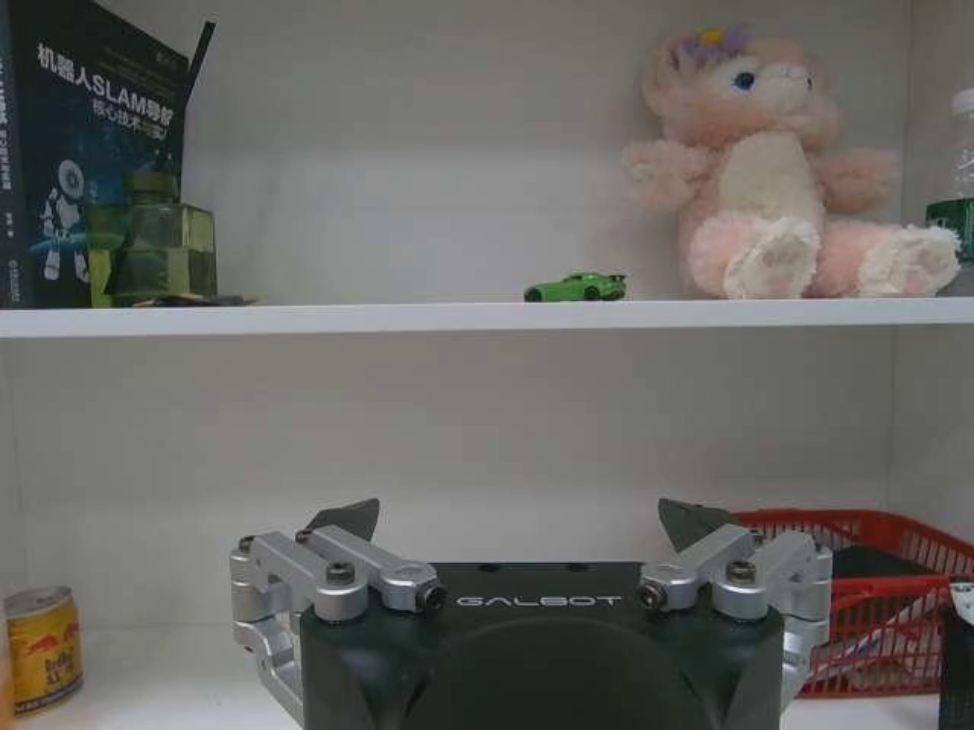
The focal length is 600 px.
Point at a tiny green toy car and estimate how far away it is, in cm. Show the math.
Pixel: (580, 288)
Endpoints: (530, 288), (625, 285)
Apparent span = √((625 − 530)² + (288 − 285)²) = 95 px
Actual span ≈ 7.5 cm
Depth = focal length × actual span / apparent span = 600 × 7.5 / 95 = 47.4 cm
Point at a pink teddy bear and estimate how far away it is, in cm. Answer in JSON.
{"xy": [749, 110], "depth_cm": 52.6}
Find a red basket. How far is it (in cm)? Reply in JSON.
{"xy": [880, 653], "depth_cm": 51.3}
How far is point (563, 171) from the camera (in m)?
0.63
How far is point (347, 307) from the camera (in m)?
0.40
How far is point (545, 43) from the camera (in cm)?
61.4
